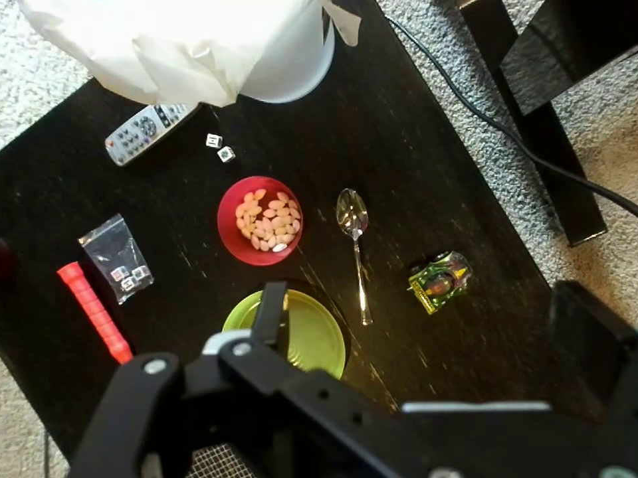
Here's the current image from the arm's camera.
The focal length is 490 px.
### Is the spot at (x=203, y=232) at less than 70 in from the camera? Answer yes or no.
Yes.

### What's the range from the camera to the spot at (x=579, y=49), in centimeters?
53.3

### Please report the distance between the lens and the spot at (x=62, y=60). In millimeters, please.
1235

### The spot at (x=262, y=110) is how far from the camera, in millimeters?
704

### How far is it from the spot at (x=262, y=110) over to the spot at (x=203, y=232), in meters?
0.203

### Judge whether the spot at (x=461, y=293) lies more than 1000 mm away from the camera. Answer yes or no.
No.

